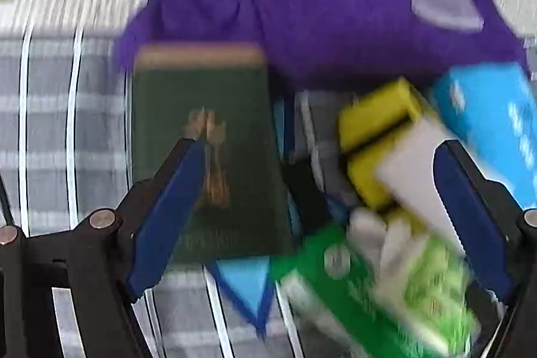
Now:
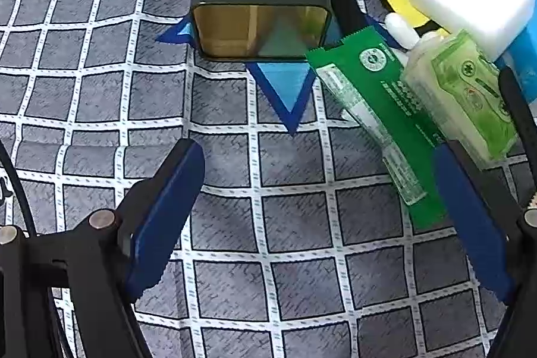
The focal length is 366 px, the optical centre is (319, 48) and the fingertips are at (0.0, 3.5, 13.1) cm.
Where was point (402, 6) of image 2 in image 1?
[366, 188]
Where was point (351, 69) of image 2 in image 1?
[316, 279]
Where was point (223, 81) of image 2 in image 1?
[182, 286]
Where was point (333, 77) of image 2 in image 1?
[299, 291]
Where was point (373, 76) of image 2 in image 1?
[339, 284]
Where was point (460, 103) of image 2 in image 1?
[426, 317]
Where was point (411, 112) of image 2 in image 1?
[376, 312]
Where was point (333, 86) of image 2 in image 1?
[299, 301]
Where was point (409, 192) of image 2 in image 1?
out of view
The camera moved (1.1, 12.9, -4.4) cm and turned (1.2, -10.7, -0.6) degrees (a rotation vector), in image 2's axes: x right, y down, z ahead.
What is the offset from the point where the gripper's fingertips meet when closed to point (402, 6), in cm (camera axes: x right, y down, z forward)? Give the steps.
Match in image 1: (366, 188)
Lens distortion: small
Without the rotation = (366, 188) rotated by (-1.2, 10.7, 0.6) degrees = (437, 204)
Disparity in y = 204 - 6 = 198 px
Pixels from centre = 204 - 48 = 156 px
Depth = (focal length * move down - pixels from centre * move ahead) / disparity = (366 * 12.9 - 156 * (-4.4)) / 198 = (4721.4 - (-686.4)) / 198 = 5407.8 / 198 = 27.3 cm
Right of the camera = (x - centre x) * depth / focal length = (402 - 319) * 27.3 / 366 = 6.2 cm
Down from the camera = (y - centre y) * depth / focal length = (6 - 48) * 27.3 / 366 = -3.1 cm
From the fingertips = (right, down, depth) - fingertips = (6.2, -3.1, 27.3) - (0.0, 3.5, 13.1) = (6.2, -6.6, 14.2) cm
If I closed now, would that point be between the fingertips? no
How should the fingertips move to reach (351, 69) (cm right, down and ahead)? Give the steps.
Match in image 1: (316, 279)
Lens distortion: too large to triangulate
Estimated depth ≈ 22.6 cm
Right of the camera = (x - centre x) * depth / focal length = (351 - 319) * 22.6 / 366 = 2.0 cm
Down from the camera = (y - centre y) * depth / focal length = (69 - 48) * 22.6 / 366 = 1.3 cm
From the fingertips = (right, down, depth) - fingertips = (2.0, 1.3, 22.6) - (0.0, 3.5, 13.1) = (2.0, -2.2, 9.5) cm
If I closed now, would that point be between the fingertips? no
